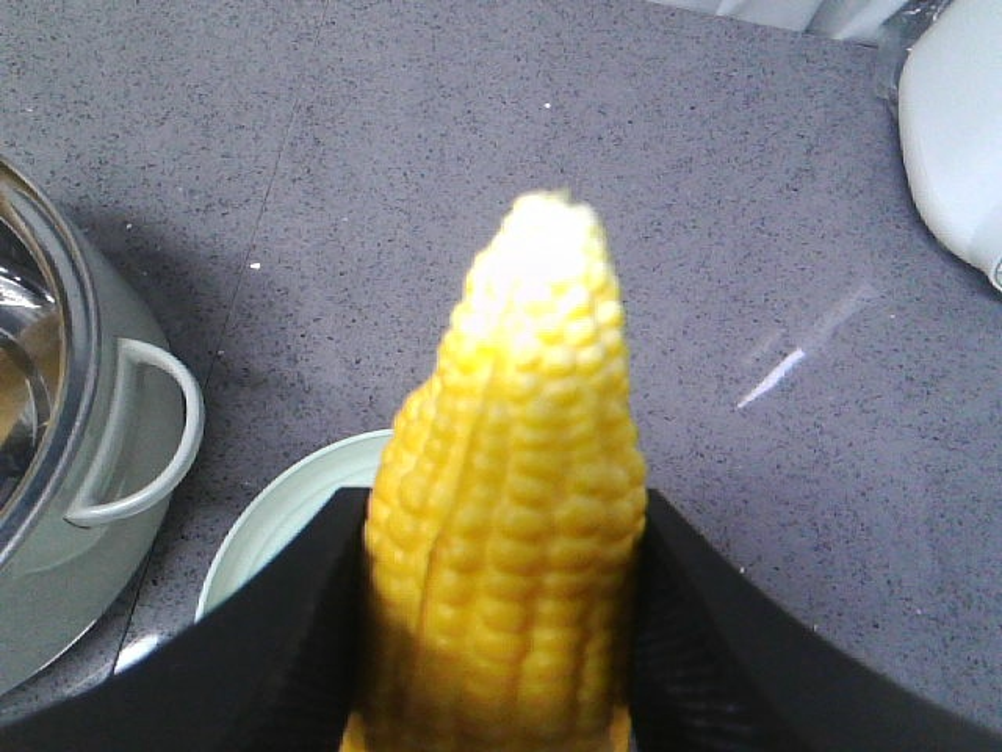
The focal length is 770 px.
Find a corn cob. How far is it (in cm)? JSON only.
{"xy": [506, 520], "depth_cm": 9.1}
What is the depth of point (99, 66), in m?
0.504
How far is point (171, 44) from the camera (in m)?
0.516
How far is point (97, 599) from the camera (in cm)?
36.2
